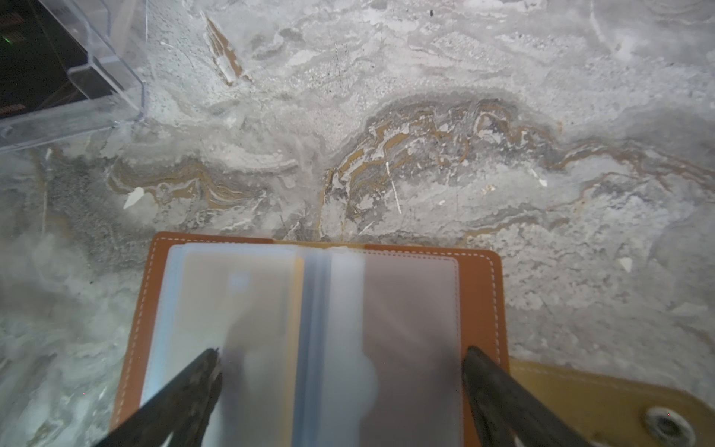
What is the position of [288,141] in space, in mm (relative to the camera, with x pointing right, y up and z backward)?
(-28, 39, -135)

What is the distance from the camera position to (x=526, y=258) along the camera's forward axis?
0.114 meters

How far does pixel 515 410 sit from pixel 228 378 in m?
0.098

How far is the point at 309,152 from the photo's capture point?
0.436ft

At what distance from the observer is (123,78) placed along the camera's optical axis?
14.1 centimetres

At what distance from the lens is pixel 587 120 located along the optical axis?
0.127 m

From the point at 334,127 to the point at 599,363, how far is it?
153mm

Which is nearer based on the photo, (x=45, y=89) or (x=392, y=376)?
(x=392, y=376)

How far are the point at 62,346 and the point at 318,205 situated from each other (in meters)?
0.136

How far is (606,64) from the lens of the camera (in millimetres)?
134

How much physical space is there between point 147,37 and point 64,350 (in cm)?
17.1

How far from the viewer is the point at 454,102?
13.4cm

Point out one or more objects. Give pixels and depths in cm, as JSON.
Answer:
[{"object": "strap", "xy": [618, 402], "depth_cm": 9.9}, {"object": "tabletop", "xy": [387, 115], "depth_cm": 13.5}, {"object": "card holder", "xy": [482, 295], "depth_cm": 10.7}, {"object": "credit cards", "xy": [209, 298], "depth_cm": 10.6}]

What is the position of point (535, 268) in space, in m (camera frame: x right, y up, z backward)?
(0.088, -0.021, -0.113)

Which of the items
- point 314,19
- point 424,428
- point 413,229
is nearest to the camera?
point 424,428

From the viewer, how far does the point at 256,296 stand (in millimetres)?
104

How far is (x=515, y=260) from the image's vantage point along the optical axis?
0.374ft

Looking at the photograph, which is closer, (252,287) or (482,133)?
(252,287)
